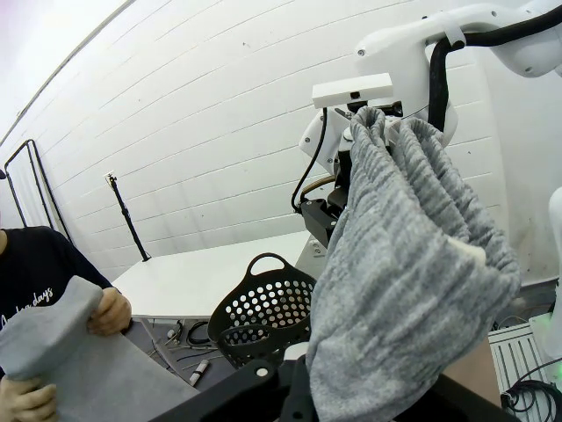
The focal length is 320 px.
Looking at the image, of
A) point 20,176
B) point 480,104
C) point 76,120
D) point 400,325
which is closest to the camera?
point 400,325

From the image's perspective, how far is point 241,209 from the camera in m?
1.578

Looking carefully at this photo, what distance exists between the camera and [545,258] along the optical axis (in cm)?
125.3

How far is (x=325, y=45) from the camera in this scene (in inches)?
45.32

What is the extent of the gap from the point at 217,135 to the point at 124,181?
0.737m

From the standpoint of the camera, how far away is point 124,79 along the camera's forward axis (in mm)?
1467

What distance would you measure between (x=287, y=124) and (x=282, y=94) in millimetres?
133

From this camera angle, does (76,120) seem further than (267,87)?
Yes

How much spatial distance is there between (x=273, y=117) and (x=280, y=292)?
87.3 cm

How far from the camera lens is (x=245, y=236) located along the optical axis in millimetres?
1638

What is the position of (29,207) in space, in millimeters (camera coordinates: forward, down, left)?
(2281, -80, 2304)

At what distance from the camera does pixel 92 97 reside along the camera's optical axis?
1579mm

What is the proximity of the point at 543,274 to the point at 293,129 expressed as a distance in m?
1.546

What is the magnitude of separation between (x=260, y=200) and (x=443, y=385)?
1464mm

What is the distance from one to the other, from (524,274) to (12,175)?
3.980 metres

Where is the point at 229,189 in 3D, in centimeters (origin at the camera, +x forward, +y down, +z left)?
(155.1, -13.0, 24.8)

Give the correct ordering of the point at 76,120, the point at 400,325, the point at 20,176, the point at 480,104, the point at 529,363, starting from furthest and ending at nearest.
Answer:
the point at 20,176 → the point at 76,120 → the point at 480,104 → the point at 529,363 → the point at 400,325

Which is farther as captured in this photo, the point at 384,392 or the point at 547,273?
the point at 547,273

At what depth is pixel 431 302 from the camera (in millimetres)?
61

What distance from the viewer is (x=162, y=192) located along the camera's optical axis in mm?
1689

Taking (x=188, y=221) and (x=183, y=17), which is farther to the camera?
(x=188, y=221)

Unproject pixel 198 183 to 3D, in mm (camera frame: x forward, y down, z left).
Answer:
(1593, -167, 421)

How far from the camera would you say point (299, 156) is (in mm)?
1389
